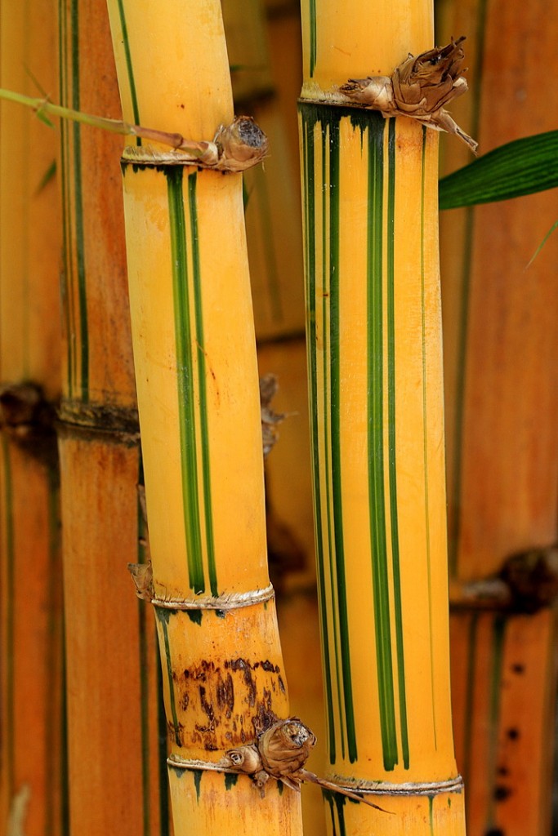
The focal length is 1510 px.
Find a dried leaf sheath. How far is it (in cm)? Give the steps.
Location: (417, 90)
Edge pixels: (342, 93), (466, 86)
Size in the image = √((466 − 342)² + (93 − 86)²) = 124 px
Actual size ≈ 7.0 cm
Distance from the camera = focal length × actual size ÷ size in the image = 1510 × 7.0 ÷ 124 = 85.2 cm
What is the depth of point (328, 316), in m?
0.906
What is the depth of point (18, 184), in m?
1.173
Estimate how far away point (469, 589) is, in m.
1.187
